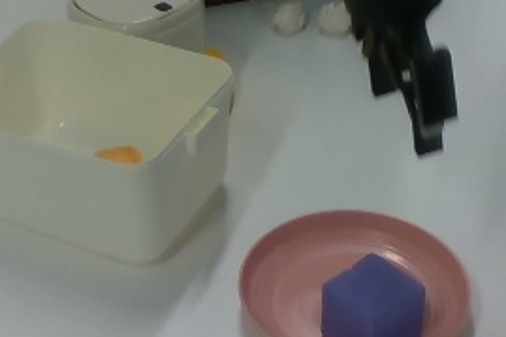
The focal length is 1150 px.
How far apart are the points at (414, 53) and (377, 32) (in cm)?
5.5
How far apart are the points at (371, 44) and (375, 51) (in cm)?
3.7
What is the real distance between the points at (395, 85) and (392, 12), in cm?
6.5
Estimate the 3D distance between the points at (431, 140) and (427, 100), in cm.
5.3
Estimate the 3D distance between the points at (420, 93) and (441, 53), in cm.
3.2
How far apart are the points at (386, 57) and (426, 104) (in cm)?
5.2
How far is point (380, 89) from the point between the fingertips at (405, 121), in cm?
4.4
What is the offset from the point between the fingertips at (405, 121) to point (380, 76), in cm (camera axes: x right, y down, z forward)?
-1.5, -3.8, 2.4
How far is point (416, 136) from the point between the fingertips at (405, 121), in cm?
5.5
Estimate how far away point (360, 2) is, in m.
0.840
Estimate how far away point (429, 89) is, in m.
0.833
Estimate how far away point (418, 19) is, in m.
0.838
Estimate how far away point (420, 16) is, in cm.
83.7
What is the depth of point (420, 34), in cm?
84.5
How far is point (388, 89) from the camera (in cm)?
97.1
